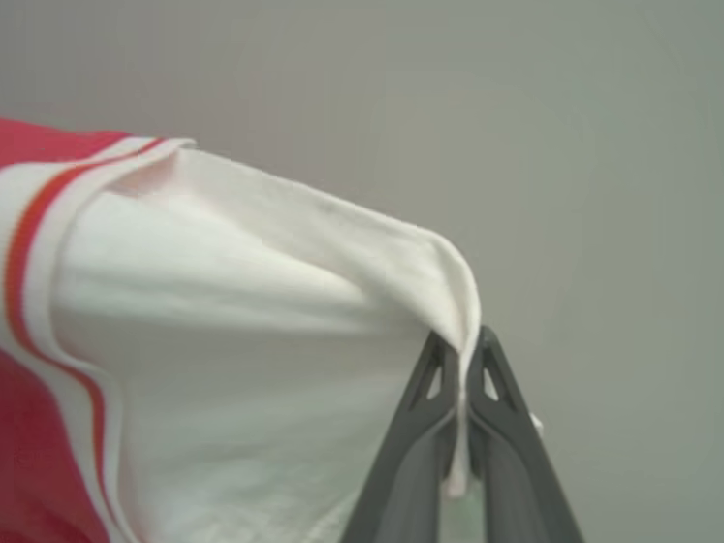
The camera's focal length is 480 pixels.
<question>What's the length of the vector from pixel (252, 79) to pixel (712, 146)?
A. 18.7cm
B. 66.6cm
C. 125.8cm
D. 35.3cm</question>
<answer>A</answer>
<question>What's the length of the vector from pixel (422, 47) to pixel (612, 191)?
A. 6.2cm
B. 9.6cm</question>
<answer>B</answer>
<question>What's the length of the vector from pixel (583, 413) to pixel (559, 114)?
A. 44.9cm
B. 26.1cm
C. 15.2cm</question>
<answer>C</answer>
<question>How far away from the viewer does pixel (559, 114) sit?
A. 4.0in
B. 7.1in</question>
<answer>B</answer>
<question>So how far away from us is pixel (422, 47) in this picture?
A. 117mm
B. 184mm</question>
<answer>B</answer>
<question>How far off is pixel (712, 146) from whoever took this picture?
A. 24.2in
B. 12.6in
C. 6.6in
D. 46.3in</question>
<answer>C</answer>
